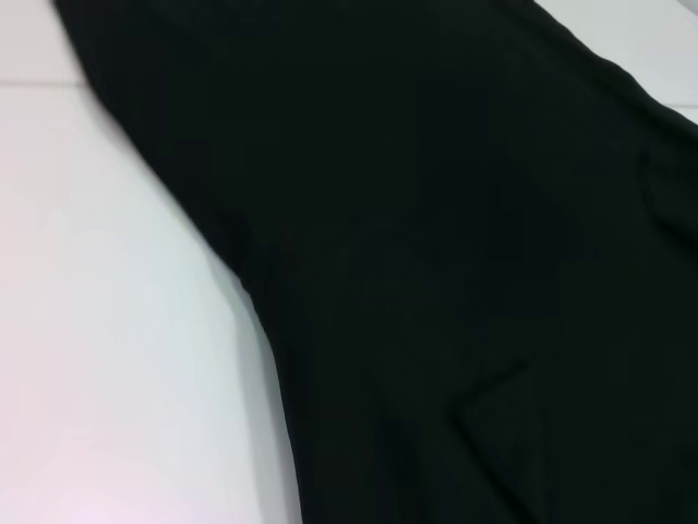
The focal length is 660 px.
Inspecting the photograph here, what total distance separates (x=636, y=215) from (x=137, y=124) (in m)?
0.33

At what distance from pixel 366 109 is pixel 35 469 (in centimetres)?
31.2

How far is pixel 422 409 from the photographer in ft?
0.92

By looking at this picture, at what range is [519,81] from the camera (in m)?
0.57

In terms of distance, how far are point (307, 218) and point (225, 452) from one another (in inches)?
5.23

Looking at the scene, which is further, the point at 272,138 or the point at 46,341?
the point at 272,138

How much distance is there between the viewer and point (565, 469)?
0.950 feet

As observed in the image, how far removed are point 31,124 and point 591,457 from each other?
0.31 metres

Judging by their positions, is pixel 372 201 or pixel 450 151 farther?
pixel 450 151

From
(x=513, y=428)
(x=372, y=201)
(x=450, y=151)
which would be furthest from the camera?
(x=450, y=151)

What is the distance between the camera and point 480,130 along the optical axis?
0.48 meters

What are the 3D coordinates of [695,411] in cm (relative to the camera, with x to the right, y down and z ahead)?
(18.3, 7.6, 34.8)

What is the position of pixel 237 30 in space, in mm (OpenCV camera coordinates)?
(-72, -164, 464)

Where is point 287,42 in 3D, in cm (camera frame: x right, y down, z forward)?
(-3.9, -16.0, 47.7)

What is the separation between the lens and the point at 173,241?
311mm

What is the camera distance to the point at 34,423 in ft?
0.75

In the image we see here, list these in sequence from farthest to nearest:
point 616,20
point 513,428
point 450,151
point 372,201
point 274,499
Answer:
point 616,20 → point 450,151 → point 372,201 → point 513,428 → point 274,499

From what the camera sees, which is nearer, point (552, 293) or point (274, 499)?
point (274, 499)

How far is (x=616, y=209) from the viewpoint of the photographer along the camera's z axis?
18.17 inches

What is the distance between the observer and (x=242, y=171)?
354mm

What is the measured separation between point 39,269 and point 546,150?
36.0 centimetres

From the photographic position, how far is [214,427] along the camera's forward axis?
25.0cm
